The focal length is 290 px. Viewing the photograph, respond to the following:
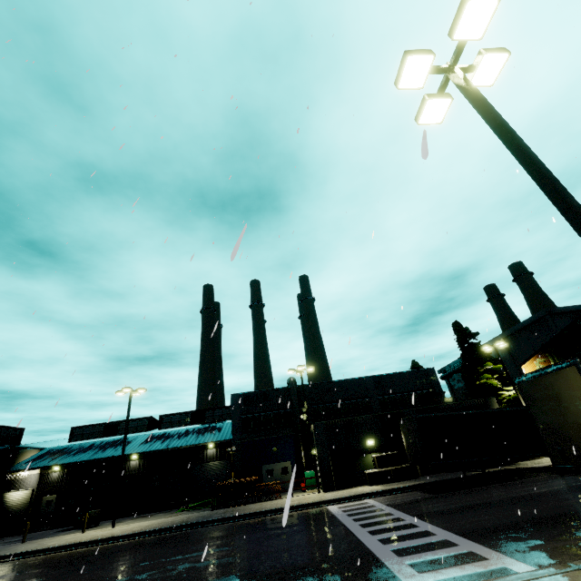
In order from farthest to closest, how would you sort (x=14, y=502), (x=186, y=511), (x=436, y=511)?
1. (x=14, y=502)
2. (x=186, y=511)
3. (x=436, y=511)

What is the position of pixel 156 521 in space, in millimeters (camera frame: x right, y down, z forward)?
(-9802, 16913, 21266)

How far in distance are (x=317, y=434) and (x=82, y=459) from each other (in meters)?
26.5

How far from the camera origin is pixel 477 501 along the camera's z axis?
1352 centimetres

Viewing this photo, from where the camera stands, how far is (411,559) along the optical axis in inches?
318

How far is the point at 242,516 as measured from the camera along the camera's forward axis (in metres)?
18.2

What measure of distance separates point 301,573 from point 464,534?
5442mm

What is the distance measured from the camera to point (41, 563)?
14.8 m

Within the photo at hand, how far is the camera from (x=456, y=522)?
1084 cm

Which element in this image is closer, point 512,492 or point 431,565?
point 431,565

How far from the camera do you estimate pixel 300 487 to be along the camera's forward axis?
2327 cm

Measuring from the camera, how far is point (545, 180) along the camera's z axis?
4715 mm

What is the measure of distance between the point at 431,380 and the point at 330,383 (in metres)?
12.3

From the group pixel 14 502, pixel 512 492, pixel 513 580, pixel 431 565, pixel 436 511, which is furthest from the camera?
pixel 14 502

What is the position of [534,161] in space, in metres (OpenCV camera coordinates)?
(4.11, -2.18, 4.90)

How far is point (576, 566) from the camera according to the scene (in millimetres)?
5680

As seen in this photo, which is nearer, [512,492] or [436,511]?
[436,511]

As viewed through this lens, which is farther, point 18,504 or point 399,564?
point 18,504

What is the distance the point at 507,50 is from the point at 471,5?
5.07 feet

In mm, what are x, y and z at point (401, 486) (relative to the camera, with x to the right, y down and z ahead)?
(7608, 13385, 19875)

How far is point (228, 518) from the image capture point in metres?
18.2

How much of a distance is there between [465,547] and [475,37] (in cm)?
1294

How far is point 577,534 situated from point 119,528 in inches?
1011
